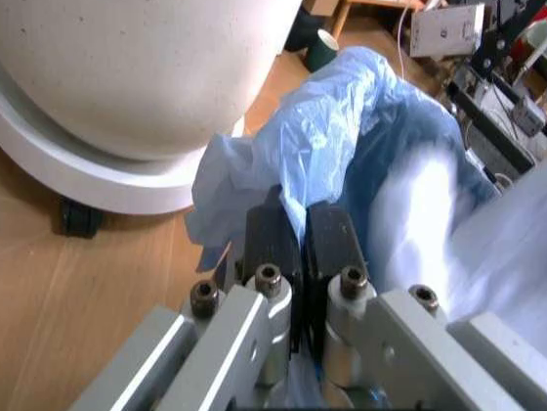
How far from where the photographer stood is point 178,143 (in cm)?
39.2

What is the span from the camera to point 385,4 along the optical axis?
1.33 m

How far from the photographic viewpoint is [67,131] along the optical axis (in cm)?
38.4

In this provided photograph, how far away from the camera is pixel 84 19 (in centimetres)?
26.7

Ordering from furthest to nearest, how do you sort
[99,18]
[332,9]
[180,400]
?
[332,9] > [99,18] > [180,400]

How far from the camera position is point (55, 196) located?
44.9 cm

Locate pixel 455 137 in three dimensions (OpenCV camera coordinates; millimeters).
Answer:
(123, -34, 215)

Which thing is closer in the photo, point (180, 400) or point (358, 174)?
point (180, 400)

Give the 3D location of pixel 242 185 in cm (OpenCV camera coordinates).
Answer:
(-1.2, -0.6, 12.7)

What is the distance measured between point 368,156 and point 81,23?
25.6cm

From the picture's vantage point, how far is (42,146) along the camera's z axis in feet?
1.19

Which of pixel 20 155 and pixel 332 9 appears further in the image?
pixel 332 9

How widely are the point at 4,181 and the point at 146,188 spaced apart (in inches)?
8.16

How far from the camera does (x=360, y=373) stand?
0.09m

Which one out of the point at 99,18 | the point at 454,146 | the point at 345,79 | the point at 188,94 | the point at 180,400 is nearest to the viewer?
the point at 180,400

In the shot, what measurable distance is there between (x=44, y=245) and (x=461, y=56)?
1899 mm

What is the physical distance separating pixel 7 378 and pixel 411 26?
199.1 centimetres

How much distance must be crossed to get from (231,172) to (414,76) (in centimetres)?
171.1

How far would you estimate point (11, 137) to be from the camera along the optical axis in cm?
36.4

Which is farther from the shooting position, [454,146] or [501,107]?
[501,107]

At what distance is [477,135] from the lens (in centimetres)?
129.4

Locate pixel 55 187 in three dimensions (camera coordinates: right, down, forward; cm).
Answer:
(-27.0, -1.7, 38.3)

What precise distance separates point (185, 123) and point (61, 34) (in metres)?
0.13
